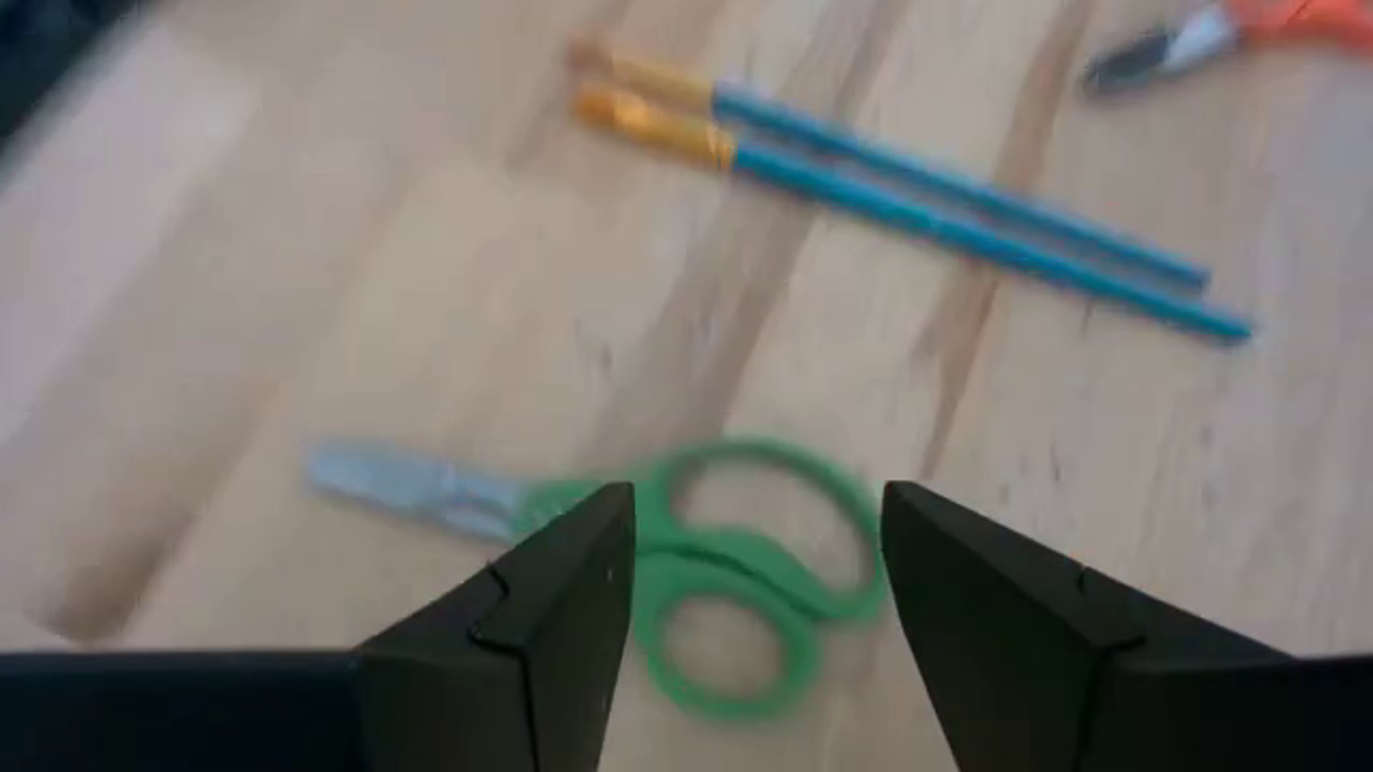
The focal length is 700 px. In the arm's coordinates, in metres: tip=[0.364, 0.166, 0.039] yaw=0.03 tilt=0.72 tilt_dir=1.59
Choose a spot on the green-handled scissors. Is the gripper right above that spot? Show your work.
Green-handled scissors: at (721, 560)
Going straight down, the gripper lands at: (740, 540)
Error right in the image ≈ -0.004 m
Error up in the image ≈ -0.004 m
Image right, in the arm's axes = (cos(yaw), sin(yaw)) = (cos(0.03), sin(0.03)) = (1.000, 0.030)
Image up, in the arm's axes = (-sin(yaw), cos(yaw)) = (-0.030, 1.000)
Move = error right × image right + error up × image up = -0.004 × (1.000, 0.030) + (-0.004) × (-0.030, 1.000) = (-0.004, -0.004) m
Target = tip + move = (0.364, 0.166) + (-0.004, -0.004) = (0.360, 0.162) m
Distance to move = √((-0.004)² + (-0.004)²) = 0.006 m
Lined up (within 0.02 m)? 0.006 < 0.02, so yes
